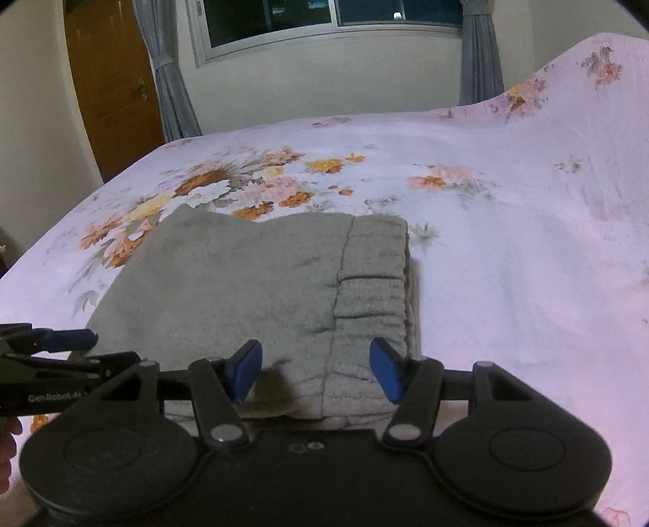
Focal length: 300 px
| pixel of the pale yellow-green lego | Not in view |
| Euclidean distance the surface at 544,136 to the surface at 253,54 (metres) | 1.66 |
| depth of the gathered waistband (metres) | 0.19 |
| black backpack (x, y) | Not in the image |
